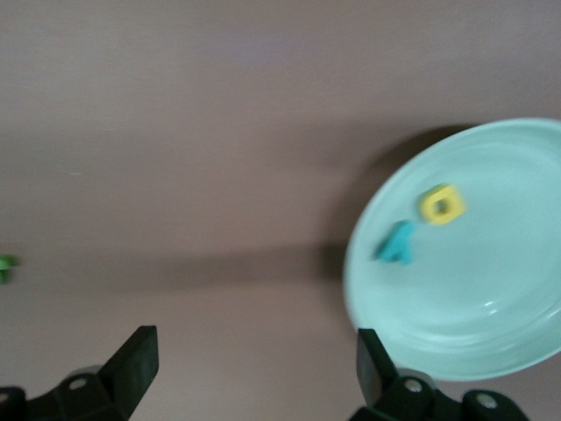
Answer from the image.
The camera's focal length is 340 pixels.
Operator: At which pixel can you see a yellow rounded foam letter, and how far away, in inches?
Robot: 443,204, 9.3 inches
Operator: How far is point 500,254 from me, looking through this camera? Use a full sentence.
Robot: Along the camera's viewing axis, point 500,254 is 10.0 inches out.
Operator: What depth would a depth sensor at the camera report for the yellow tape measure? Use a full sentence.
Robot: I can't tell, because I don't see any yellow tape measure.
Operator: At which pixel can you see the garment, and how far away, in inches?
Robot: I don't see any garment in this image.
Operator: Checking: how far is point 209,101 from my camera right now? Use a full sentence.
Robot: The distance between the lens and point 209,101 is 8.6 inches.
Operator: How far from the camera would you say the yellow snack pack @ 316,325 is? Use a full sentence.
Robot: No yellow snack pack in view, so I can't say.
